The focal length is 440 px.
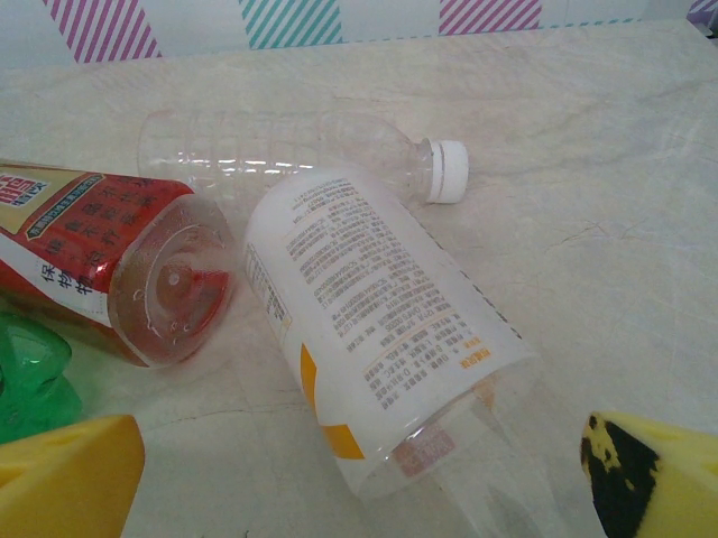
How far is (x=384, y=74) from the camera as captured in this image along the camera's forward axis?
1.112ft

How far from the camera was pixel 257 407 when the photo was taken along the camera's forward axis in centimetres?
17.4

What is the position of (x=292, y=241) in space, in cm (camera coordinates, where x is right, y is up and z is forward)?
(-2.0, 0.9, 14.1)

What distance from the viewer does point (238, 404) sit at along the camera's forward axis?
176 millimetres

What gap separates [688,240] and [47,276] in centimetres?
27.1

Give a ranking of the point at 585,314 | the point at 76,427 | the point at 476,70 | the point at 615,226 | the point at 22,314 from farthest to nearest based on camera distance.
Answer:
the point at 476,70, the point at 615,226, the point at 585,314, the point at 22,314, the point at 76,427

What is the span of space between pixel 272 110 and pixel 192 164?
0.423ft

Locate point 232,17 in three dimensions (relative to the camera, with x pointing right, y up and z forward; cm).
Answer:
(-10.9, 22.8, 39.3)

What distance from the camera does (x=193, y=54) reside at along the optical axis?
0.418 metres

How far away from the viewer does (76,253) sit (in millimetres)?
146

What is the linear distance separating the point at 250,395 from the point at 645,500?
0.139 meters

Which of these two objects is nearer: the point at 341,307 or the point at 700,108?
the point at 341,307

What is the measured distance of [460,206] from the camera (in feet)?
0.779

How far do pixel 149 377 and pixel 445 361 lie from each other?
0.455 feet

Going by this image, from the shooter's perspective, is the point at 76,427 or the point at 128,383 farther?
the point at 128,383

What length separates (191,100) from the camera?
0.339 meters

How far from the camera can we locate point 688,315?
0.602 ft

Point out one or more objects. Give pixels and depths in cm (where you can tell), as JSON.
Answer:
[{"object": "white-capped clear bottle", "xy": [292, 151]}, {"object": "red-labelled bottle", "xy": [112, 263], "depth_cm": 14.3}, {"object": "white-labelled bottle", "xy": [369, 314], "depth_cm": 11.8}]
